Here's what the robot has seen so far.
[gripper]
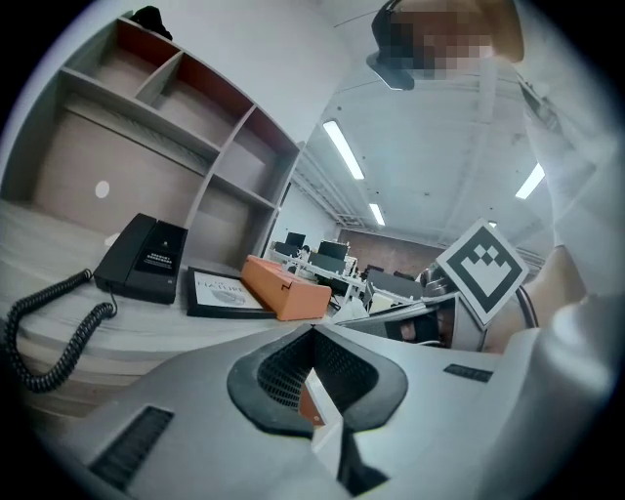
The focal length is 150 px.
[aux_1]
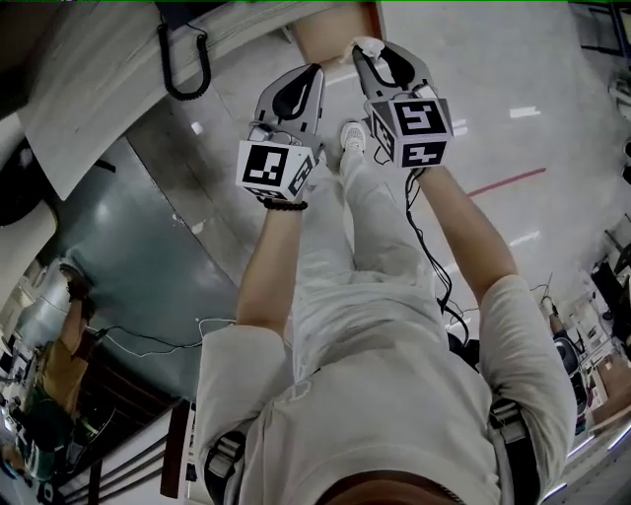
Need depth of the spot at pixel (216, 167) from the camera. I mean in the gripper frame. 0.34 meters.
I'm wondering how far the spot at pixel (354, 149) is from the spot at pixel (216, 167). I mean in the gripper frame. 2.65 meters.
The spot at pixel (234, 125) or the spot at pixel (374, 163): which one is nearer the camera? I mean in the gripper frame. The spot at pixel (234, 125).
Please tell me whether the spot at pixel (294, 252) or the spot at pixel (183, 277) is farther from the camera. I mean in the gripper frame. The spot at pixel (294, 252).
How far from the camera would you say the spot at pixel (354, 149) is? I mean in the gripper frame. 2.25 meters.
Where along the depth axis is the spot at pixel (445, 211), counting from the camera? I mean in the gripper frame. 2.69 meters.
